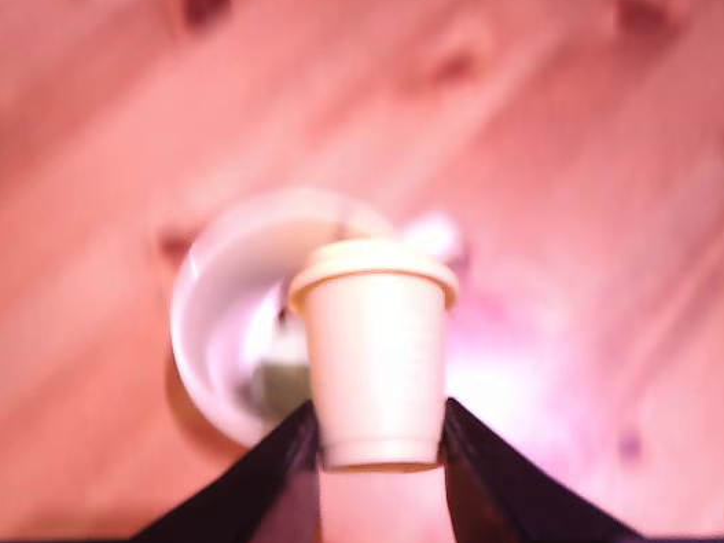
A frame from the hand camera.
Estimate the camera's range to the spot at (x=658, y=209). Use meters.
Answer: It's about 0.288 meters away.
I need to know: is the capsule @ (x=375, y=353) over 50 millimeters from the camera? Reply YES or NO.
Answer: YES
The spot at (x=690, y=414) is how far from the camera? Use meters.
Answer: It's about 0.270 meters away.
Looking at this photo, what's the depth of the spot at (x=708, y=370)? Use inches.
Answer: 10.8 inches.
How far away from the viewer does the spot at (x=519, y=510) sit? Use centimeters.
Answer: About 8.6 centimeters.
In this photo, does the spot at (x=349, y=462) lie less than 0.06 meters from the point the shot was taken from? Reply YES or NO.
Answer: NO
